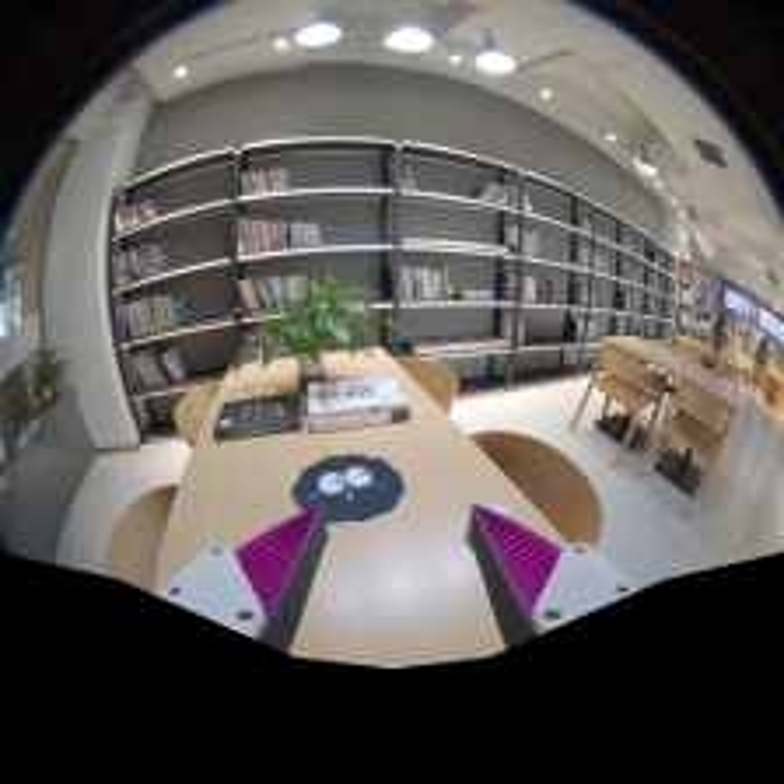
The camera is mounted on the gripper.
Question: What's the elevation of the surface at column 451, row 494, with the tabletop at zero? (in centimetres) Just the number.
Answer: 0.0

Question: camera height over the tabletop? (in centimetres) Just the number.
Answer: 42.0

